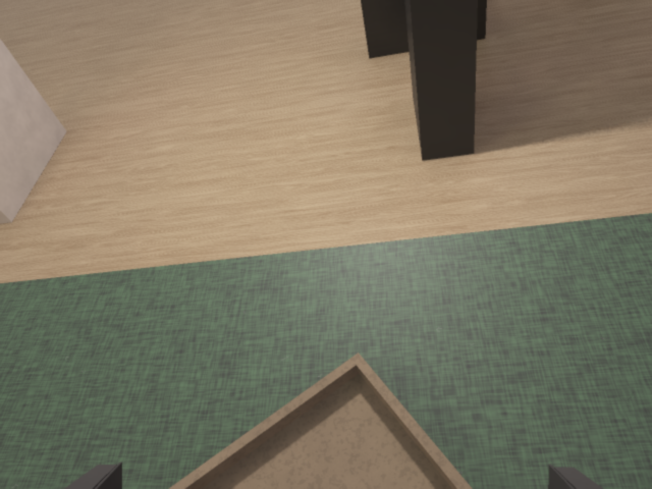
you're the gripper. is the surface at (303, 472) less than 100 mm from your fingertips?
No.
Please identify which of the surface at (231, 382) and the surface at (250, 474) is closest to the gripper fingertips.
Between the surface at (250, 474) and the surface at (231, 382), the end-of-arm tool is nearest to the surface at (250, 474).
